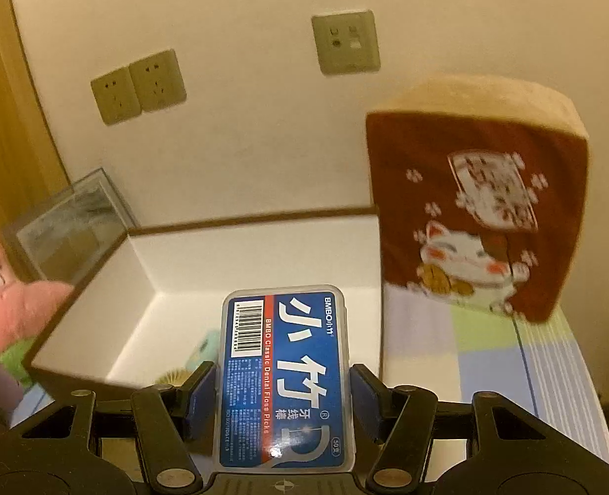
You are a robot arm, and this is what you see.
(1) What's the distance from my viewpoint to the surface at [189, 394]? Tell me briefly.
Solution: From the lens, the surface at [189, 394] is about 9.6 cm away.
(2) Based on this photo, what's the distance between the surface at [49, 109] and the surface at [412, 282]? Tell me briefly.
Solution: Measured point to point, the surface at [49, 109] and the surface at [412, 282] are 69.6 cm apart.
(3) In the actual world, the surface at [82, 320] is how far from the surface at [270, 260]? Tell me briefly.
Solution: The distance separating the surface at [82, 320] and the surface at [270, 260] is roughly 24.5 cm.
